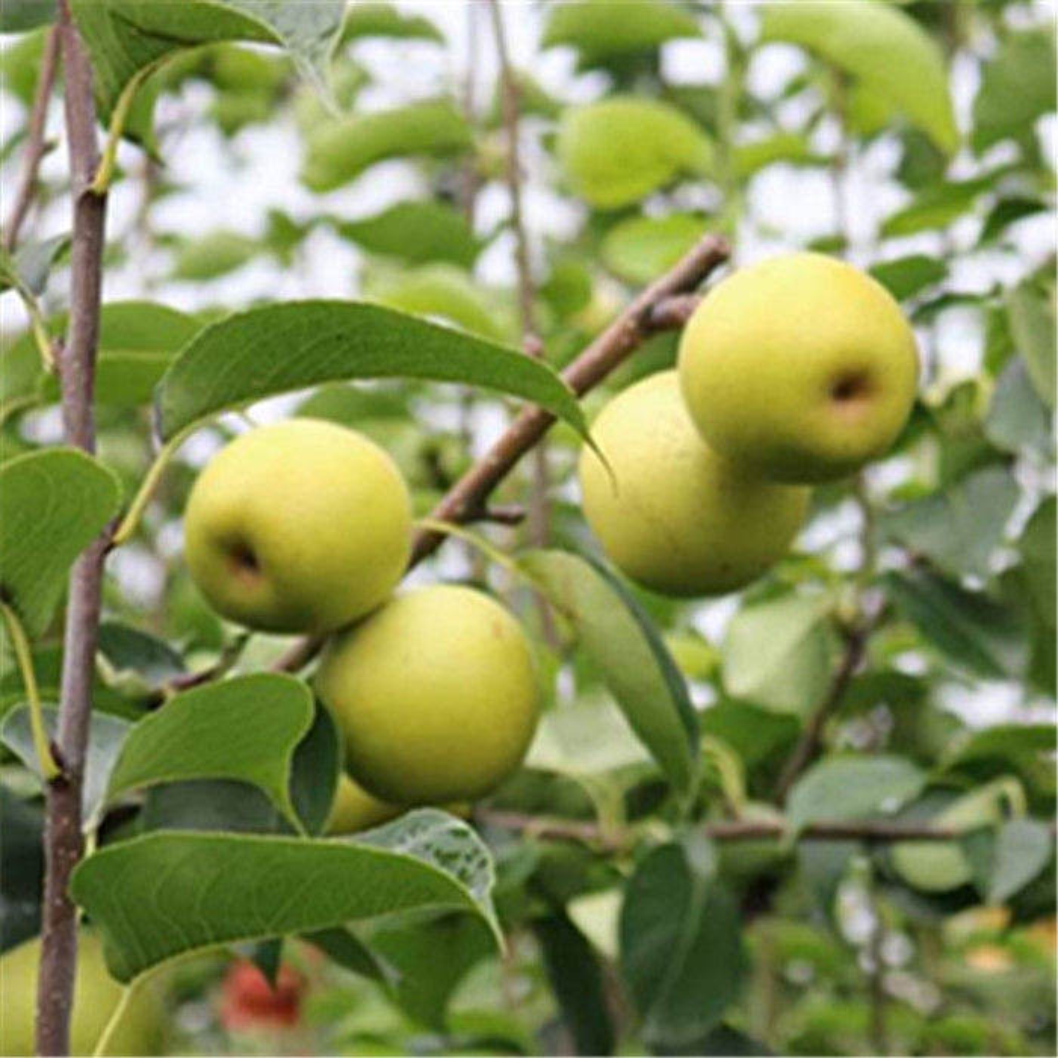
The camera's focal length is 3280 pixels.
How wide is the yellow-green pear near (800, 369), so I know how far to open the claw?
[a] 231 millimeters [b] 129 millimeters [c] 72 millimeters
c
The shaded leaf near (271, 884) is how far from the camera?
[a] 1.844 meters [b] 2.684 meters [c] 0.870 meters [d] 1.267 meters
c
